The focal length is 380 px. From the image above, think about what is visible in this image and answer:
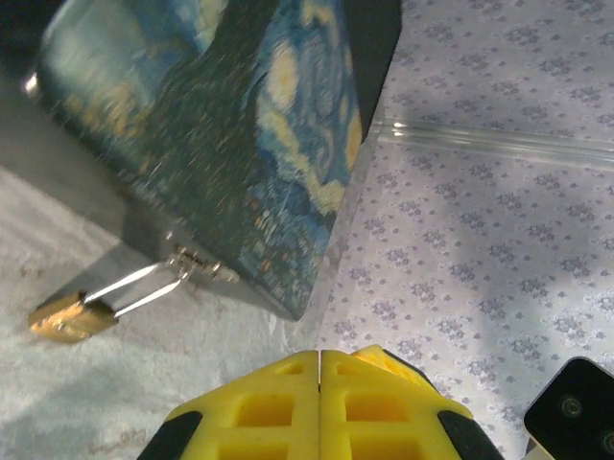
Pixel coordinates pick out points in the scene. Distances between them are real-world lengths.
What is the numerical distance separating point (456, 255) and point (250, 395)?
2.504 feet

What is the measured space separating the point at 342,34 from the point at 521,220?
67.5cm

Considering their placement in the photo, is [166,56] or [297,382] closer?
[297,382]

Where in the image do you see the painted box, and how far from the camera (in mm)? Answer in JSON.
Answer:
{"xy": [240, 143], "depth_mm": 157}

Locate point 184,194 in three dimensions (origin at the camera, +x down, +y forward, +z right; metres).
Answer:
(-0.013, 0.130, -0.044)

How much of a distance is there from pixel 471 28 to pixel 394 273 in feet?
1.525

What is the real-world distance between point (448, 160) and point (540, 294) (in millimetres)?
340

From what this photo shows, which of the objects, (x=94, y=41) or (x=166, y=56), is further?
(x=166, y=56)

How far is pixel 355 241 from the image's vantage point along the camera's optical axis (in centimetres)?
82.7

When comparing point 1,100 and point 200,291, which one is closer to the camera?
point 1,100

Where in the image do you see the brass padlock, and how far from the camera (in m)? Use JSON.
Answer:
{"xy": [66, 318], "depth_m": 0.172}

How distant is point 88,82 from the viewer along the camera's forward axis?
8.8 cm

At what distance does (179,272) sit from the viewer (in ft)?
0.619

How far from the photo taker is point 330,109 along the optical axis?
0.247 meters

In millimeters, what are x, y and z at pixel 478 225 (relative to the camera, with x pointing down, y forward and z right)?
(-10, 782, 347)

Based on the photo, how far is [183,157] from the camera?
126mm

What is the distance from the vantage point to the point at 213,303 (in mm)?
325

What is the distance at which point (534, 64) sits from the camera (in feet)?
2.107

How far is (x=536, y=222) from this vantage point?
2.484 feet
